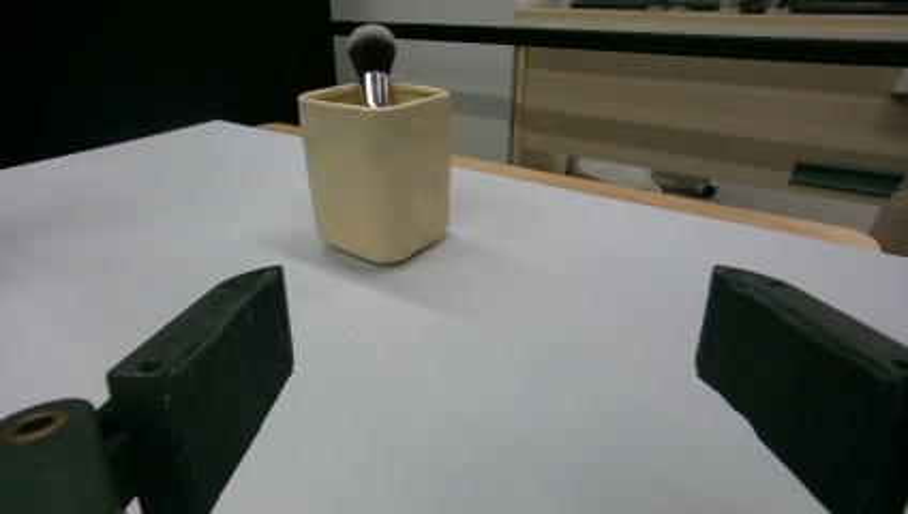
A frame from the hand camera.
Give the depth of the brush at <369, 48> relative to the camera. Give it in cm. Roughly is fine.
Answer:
In camera coordinates, the brush at <369, 48> has a depth of 33 cm.
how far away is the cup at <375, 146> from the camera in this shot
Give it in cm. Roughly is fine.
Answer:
The distance between the lens and the cup at <375, 146> is 28 cm.
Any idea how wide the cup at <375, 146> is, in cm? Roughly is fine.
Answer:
In reality, the cup at <375, 146> is 9 cm wide.
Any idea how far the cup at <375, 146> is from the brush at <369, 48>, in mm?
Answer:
In the real scene, the cup at <375, 146> and the brush at <369, 48> are separated by 96 mm, point to point.
